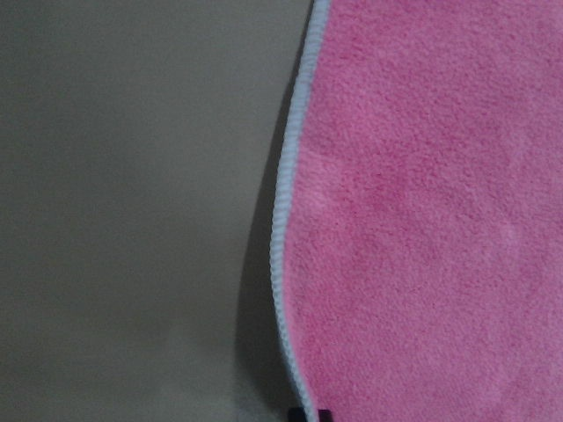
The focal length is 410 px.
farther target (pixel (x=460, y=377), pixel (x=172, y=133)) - Pixel (x=460, y=377)
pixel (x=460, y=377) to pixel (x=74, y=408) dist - 16.1 centimetres
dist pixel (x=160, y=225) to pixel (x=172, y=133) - 3.4 centimetres
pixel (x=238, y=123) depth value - 15.5 centimetres
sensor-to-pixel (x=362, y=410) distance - 17.3 centimetres
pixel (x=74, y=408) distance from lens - 14.9 centimetres
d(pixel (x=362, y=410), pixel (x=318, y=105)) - 12.8 centimetres
